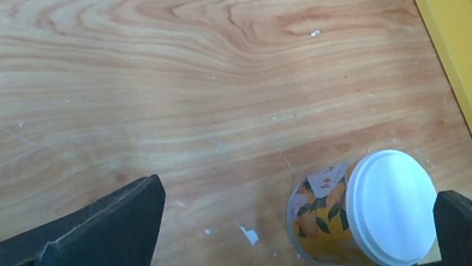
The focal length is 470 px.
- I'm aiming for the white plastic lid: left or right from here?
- right
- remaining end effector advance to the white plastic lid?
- approximately 2.5 in
